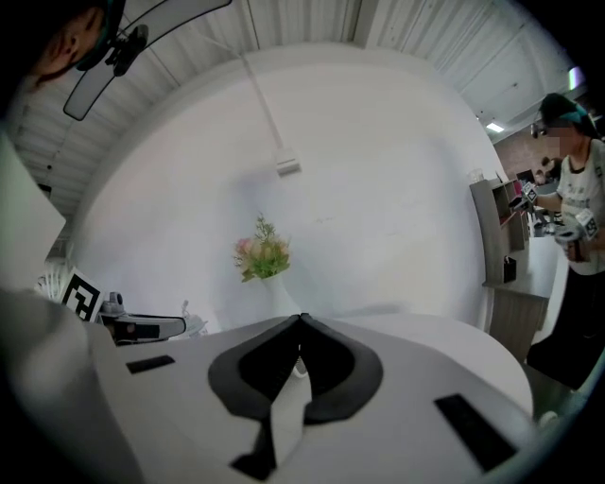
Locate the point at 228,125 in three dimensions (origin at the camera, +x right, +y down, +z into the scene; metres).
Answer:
(-0.350, -0.556, 0.517)

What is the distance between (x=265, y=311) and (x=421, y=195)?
0.812 metres

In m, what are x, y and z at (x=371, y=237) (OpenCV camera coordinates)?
(0.260, -0.019, 0.503)

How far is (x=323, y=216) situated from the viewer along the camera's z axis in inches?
20.00

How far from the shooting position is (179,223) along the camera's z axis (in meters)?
0.508

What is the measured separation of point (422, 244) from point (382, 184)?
30.2 cm

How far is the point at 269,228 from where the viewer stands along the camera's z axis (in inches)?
11.26

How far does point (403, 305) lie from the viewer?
494 mm

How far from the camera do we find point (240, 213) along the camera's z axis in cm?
51.0

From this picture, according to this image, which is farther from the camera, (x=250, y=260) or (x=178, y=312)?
(x=178, y=312)

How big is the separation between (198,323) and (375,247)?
656 millimetres

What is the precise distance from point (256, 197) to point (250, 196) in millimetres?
27

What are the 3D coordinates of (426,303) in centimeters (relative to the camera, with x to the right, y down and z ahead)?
(55.9, 27.5, 49.1)

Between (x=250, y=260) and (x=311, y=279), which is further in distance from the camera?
(x=311, y=279)

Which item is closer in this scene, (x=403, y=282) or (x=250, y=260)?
(x=250, y=260)

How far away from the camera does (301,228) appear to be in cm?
50.8

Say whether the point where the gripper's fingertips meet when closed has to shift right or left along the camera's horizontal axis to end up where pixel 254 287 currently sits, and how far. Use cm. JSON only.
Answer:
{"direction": "left", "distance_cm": 17.0}

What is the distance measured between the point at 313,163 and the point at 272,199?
8.47 inches

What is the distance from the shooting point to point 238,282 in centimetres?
50.5

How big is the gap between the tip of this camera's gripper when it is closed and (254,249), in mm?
207

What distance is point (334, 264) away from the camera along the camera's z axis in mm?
502

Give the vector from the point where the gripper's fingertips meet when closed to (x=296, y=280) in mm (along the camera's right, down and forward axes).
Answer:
(-14, 82, 396)

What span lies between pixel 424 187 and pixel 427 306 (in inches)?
21.26

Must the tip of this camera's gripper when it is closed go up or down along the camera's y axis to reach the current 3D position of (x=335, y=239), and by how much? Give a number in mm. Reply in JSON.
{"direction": "up", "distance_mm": 64}

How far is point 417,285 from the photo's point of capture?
49.5 cm
